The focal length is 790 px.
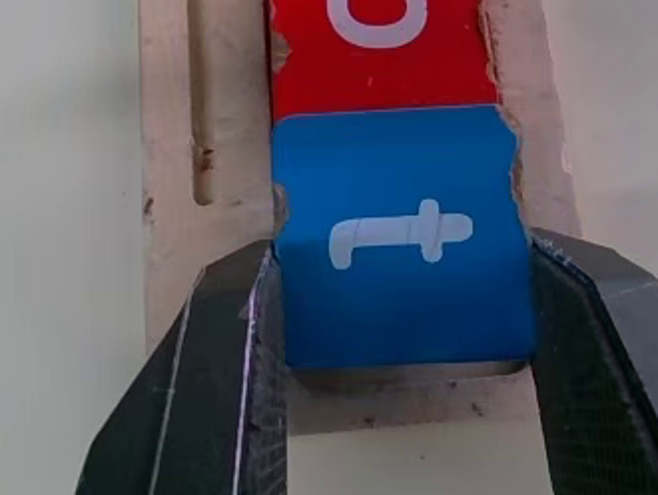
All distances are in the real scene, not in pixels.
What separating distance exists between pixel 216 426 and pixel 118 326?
4.9 cm

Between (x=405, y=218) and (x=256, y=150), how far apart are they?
0.091 feet

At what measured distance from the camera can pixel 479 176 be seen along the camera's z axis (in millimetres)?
95

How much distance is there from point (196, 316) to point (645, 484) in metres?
0.04

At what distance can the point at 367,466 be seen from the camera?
0.10 metres

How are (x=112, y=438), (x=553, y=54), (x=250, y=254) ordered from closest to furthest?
(x=112, y=438) → (x=250, y=254) → (x=553, y=54)

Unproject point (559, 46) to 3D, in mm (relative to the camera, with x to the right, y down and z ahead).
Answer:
(36, -32, 122)

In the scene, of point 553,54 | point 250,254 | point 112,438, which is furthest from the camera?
point 553,54

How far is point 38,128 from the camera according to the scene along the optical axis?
0.380 feet

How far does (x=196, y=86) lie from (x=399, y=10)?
0.03 m

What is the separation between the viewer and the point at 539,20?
0.12 meters

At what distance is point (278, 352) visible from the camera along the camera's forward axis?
87 mm

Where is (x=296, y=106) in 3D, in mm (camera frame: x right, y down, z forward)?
(-4, -19, 106)

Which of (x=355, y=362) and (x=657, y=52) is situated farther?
(x=657, y=52)

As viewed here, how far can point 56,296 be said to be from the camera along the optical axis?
0.11 meters

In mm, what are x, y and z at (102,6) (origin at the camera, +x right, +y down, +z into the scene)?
(-35, -38, 120)

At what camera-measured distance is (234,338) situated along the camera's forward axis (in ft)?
0.24

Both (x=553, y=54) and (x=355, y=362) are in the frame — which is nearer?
(x=355, y=362)

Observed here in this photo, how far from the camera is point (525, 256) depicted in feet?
0.30

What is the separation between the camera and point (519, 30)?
11.5 cm

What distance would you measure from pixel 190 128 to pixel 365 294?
3.8 centimetres

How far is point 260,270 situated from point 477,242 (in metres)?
0.03
